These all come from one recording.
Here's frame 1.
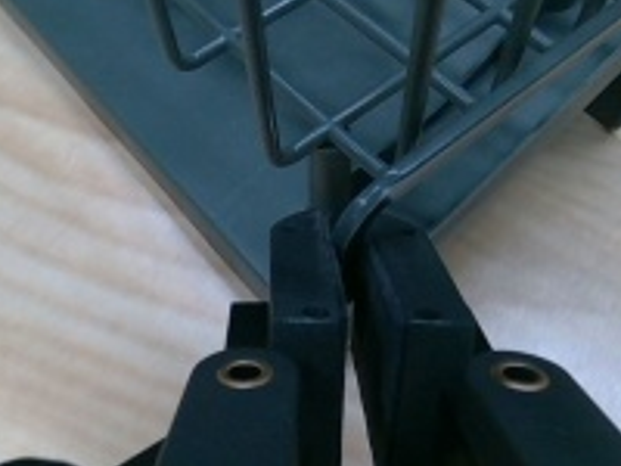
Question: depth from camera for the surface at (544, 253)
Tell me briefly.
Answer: Depth: 15.0 centimetres.

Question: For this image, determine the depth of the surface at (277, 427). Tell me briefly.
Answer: Approximately 6.3 centimetres.

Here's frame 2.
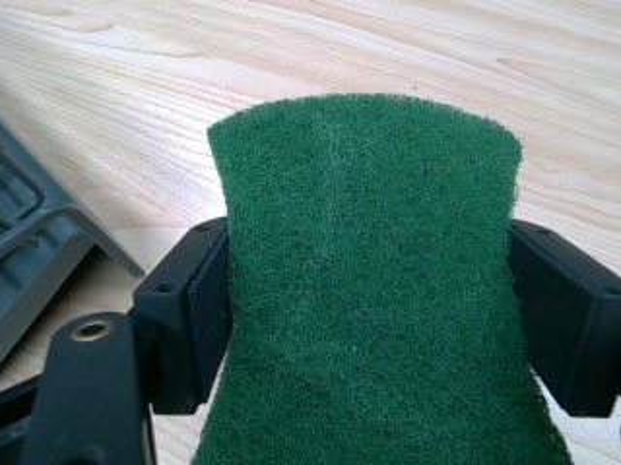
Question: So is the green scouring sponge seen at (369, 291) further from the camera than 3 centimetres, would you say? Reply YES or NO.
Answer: YES

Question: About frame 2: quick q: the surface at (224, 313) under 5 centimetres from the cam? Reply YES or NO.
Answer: NO

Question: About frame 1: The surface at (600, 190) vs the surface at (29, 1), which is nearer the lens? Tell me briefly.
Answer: the surface at (600, 190)

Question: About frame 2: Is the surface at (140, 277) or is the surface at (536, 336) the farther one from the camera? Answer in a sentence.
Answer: I think the surface at (140, 277).

